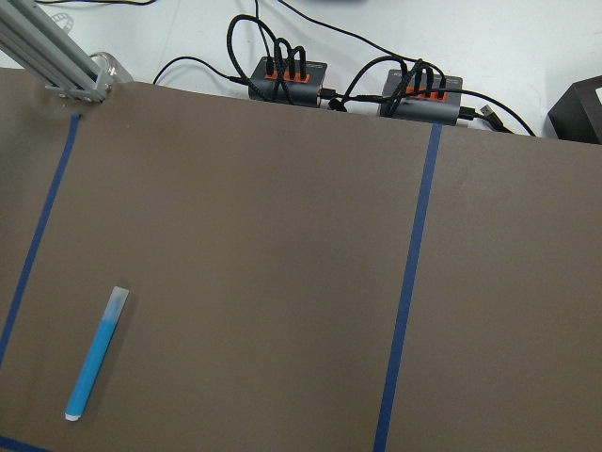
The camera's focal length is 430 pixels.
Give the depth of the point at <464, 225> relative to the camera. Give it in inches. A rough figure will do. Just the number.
17
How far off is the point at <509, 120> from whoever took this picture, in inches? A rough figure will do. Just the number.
21
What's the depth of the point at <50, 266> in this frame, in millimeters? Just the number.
469
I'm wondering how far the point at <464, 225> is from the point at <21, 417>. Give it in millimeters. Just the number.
481
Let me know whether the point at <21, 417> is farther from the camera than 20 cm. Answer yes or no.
yes
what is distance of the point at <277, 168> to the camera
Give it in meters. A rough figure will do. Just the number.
0.46
